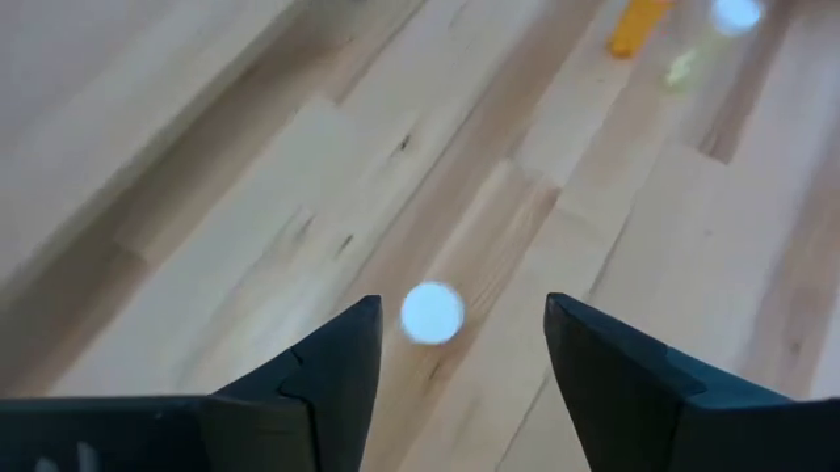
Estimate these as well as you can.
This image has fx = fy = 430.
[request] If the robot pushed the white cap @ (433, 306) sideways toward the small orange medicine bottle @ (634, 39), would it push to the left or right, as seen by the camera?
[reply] right
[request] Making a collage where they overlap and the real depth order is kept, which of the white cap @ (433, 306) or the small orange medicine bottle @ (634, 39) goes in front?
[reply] the white cap
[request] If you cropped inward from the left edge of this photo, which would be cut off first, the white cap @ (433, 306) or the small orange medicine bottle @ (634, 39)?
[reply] the white cap
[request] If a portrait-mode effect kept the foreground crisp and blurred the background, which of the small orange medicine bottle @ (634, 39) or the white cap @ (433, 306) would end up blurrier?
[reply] the small orange medicine bottle
